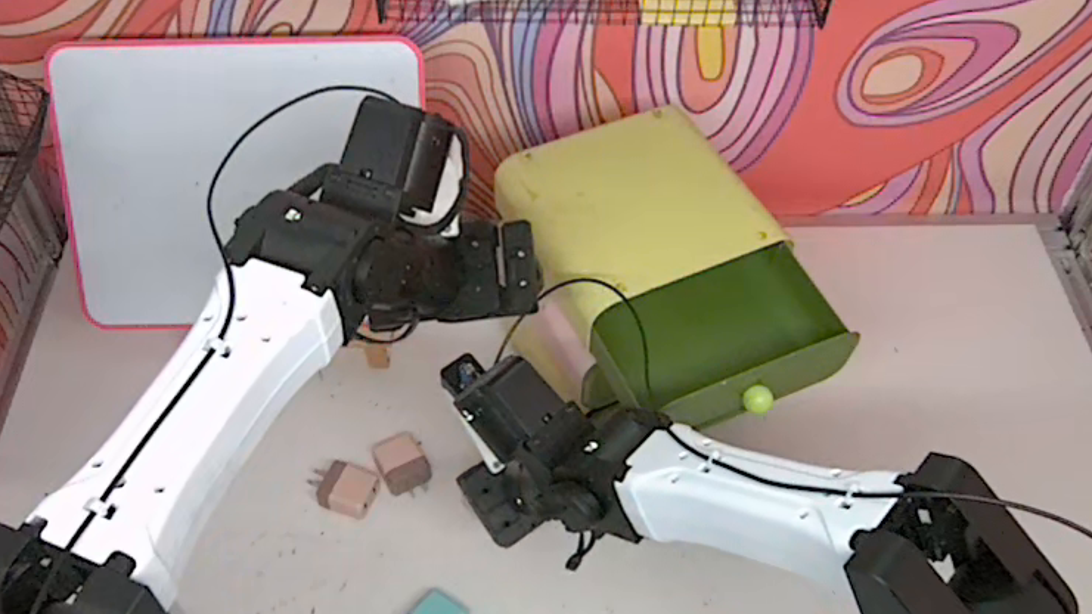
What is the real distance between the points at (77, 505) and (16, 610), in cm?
7.2
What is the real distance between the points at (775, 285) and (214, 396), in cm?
56.7
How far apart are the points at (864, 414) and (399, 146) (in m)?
0.635
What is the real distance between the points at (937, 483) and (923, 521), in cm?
3.2
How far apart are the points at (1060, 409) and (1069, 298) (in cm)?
16.2
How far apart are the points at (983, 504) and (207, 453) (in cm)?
39.0
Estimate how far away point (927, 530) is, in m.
0.582
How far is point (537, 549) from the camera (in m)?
0.981
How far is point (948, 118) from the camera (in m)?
1.165
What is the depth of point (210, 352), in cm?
53.5
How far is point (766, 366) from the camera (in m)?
0.839
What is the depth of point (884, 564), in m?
0.527
